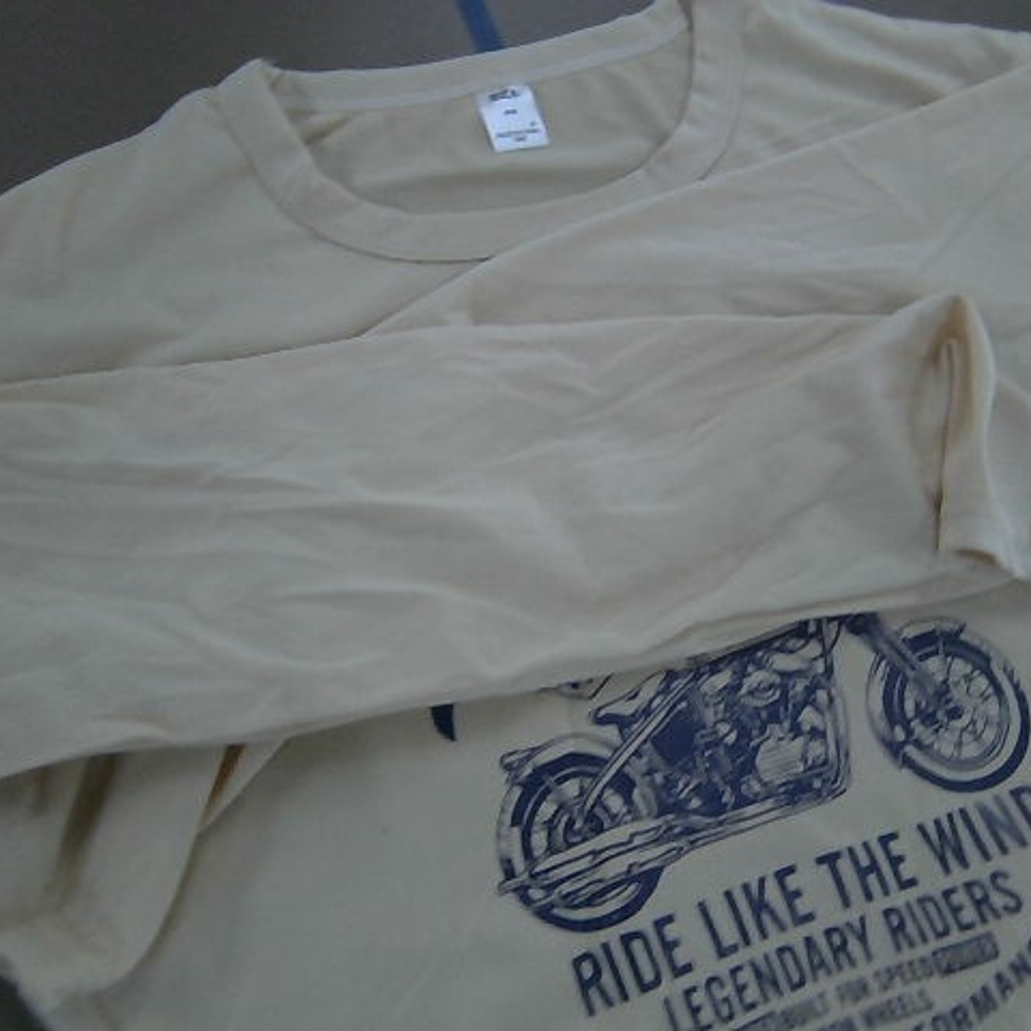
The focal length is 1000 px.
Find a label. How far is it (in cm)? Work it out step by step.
Location: (507, 108)
Opposite edges: (485, 128), (538, 111)
Size in pixels = √((538 − 485)² + (128 − 111)²) = 56 px
True size ≈ 2.0 cm
Distance from the camera = focal length × true size ÷ size in pixels = 1000 × 2.0 ÷ 56 = 35.7 cm
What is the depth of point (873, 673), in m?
0.313
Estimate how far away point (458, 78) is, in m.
0.354
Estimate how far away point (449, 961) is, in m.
0.274
